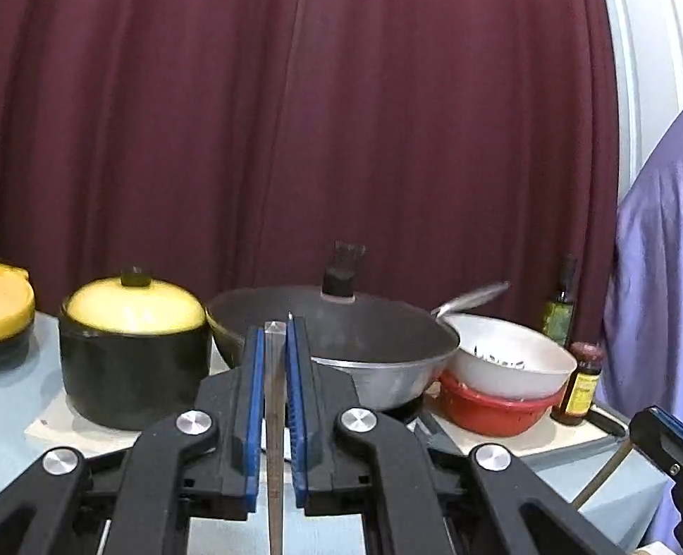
relative depth the spot at pixel (601, 307) wrt the spot at pixel (211, 418) ... 30.5 inches
depth at the spot at pixel (44, 202) ... 28.6 inches
sensor-to-spot at pixel (323, 233) distance ... 33.8 inches
distance from camera to the spot at pixel (34, 17) ... 25.6 inches
the spot at pixel (261, 107) distance from viewpoint ... 32.2 inches
the spot at pixel (5, 75) to the spot at pixel (34, 17) straight line ... 5.9 inches
distance from camera to the spot at pixel (5, 75) ... 25.7 inches
